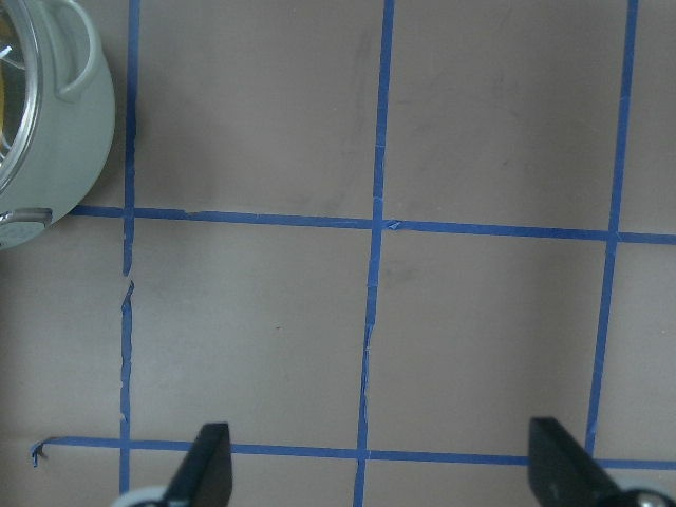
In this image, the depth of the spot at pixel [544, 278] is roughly 19.2 inches.
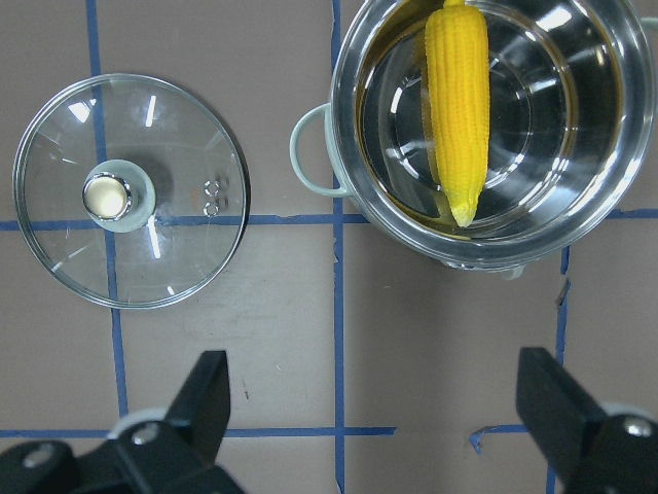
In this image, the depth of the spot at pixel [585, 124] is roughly 15.7 inches.
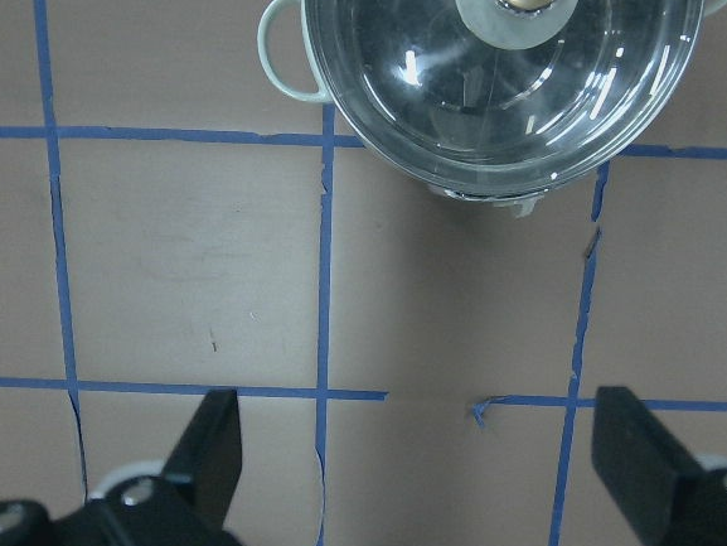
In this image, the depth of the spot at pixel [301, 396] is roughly 22.3 inches.
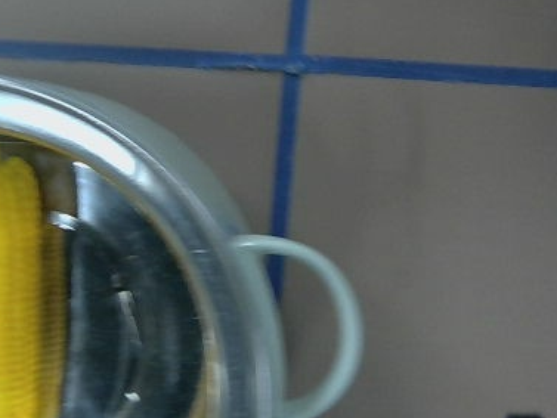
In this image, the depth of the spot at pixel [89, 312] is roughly 13.2 inches.
